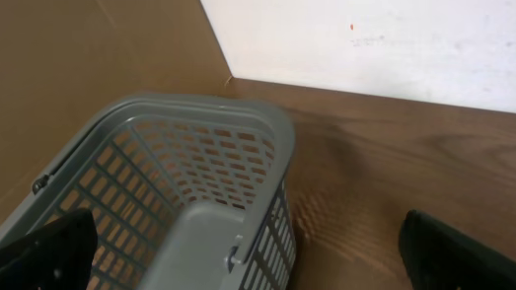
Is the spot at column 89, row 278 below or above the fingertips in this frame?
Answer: Below
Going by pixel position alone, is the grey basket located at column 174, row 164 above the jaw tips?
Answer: Yes
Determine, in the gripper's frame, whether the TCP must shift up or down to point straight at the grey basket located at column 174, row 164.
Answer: Down
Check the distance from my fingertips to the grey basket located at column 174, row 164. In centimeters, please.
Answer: About 44.6 cm
